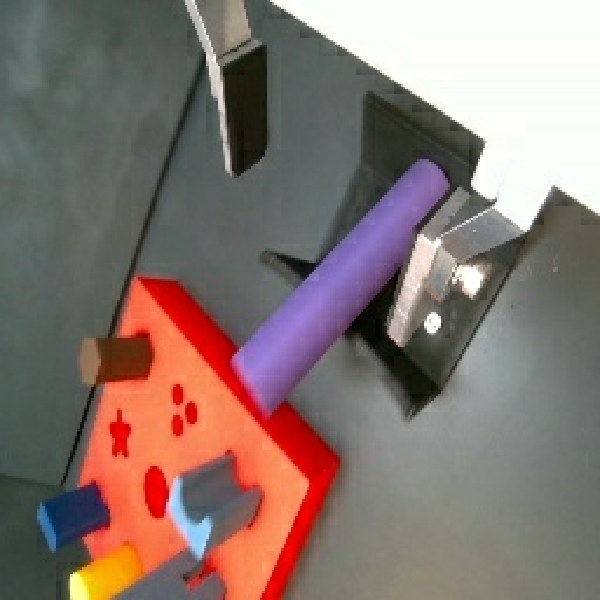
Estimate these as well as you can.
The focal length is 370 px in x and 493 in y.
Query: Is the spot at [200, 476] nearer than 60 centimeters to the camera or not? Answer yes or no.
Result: Yes
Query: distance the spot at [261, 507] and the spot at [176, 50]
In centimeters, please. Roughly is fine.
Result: 33 centimeters
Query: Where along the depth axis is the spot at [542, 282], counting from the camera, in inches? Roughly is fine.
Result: 9 inches
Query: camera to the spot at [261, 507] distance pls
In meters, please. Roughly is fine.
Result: 0.27 meters
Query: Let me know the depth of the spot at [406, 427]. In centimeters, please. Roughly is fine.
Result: 26 centimeters
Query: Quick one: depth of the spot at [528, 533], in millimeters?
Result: 221 millimeters
